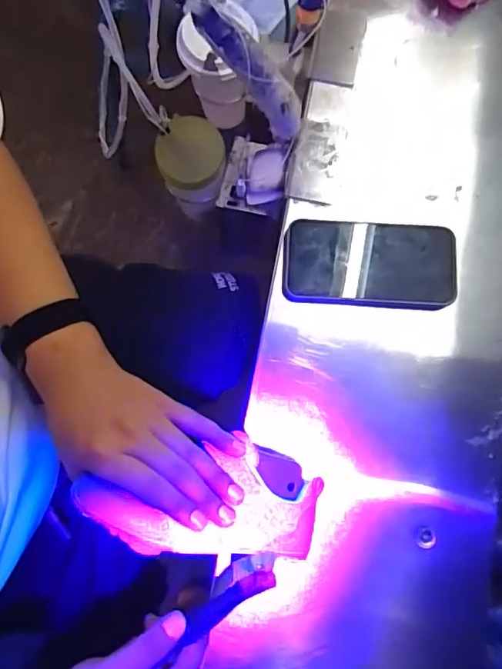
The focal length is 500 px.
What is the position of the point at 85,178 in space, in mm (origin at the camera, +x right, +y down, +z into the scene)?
(-447, -420, 1351)

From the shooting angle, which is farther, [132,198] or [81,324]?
[132,198]

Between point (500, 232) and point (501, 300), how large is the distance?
70 millimetres

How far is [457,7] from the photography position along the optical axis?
1.769ft

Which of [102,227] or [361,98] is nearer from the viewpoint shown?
[361,98]

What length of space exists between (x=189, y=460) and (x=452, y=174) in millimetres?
391

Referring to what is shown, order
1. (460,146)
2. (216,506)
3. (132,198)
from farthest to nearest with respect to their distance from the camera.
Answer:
(132,198)
(460,146)
(216,506)

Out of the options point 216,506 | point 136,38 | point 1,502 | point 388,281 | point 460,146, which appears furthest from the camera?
point 136,38

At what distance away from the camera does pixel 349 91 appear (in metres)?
0.53

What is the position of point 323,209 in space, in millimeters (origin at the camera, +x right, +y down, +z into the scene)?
(73, -125, 502)

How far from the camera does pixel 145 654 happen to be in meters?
0.36

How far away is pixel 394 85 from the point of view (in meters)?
0.53

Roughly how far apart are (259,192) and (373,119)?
139 millimetres

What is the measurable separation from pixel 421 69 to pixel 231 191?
0.797 ft

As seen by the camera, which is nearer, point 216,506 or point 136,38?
point 216,506

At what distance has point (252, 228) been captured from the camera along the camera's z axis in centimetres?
131.0

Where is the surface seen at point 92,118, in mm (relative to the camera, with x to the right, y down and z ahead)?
(-478, -655, 1514)

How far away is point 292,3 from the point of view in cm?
72.9

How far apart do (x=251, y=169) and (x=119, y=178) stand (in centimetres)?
90.8

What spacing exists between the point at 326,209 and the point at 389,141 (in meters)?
0.10

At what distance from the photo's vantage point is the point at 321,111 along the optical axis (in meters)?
0.52

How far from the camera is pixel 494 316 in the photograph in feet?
1.61

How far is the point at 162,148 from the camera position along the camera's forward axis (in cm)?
54.2
